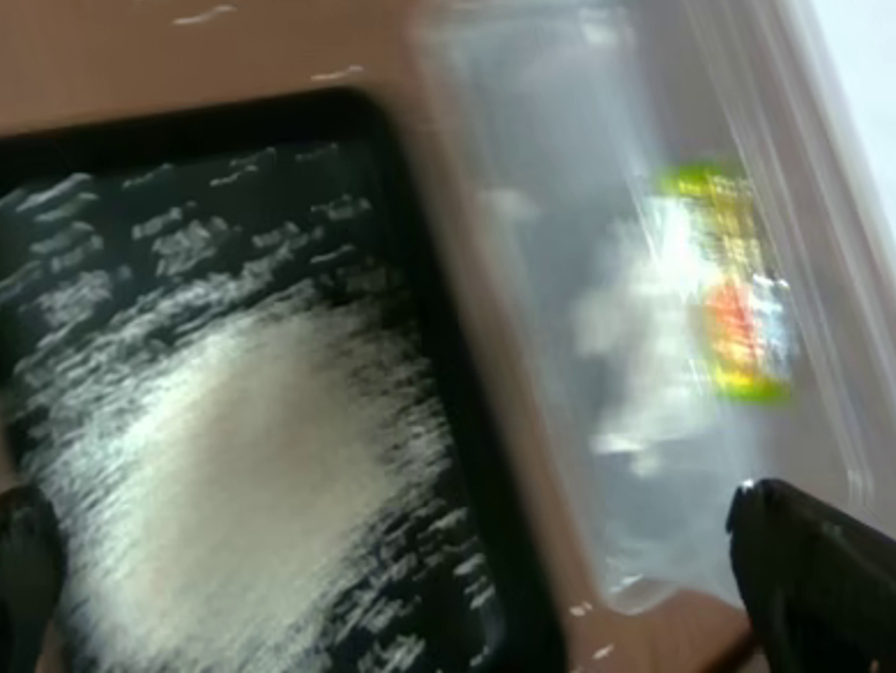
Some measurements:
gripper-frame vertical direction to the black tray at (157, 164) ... down
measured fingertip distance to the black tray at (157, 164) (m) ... 0.240
